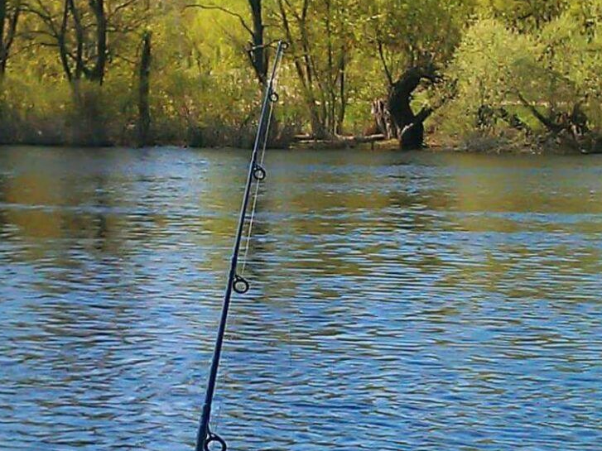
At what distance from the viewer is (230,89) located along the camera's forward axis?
66595 mm

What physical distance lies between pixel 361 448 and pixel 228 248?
1544 centimetres

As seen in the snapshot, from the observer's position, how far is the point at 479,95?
62615mm

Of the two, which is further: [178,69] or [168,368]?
[178,69]

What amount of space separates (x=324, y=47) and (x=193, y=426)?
5627cm

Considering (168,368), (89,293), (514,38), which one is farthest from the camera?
(514,38)

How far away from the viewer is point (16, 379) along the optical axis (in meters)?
15.9

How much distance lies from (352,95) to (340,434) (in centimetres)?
5747

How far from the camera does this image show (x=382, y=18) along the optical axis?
6637 cm

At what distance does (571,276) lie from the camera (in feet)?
80.1

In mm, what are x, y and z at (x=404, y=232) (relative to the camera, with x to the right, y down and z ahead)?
(1827, 131, 31179)

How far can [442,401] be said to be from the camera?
15.0 m

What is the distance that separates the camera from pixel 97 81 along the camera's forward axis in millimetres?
67446

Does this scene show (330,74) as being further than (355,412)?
Yes

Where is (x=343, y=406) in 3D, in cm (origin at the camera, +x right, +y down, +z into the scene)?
(35, 152, 1480)

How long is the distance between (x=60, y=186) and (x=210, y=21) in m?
32.0

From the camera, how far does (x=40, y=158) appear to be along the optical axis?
5709 centimetres

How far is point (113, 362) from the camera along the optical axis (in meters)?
17.0

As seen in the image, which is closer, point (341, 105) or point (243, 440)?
point (243, 440)

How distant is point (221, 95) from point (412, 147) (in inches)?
298

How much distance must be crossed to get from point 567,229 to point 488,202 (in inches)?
282

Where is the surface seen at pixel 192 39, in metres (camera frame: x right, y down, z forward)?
(-4.35, -7.47, 70.26)

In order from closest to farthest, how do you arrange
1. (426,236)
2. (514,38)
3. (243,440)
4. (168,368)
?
(243,440), (168,368), (426,236), (514,38)
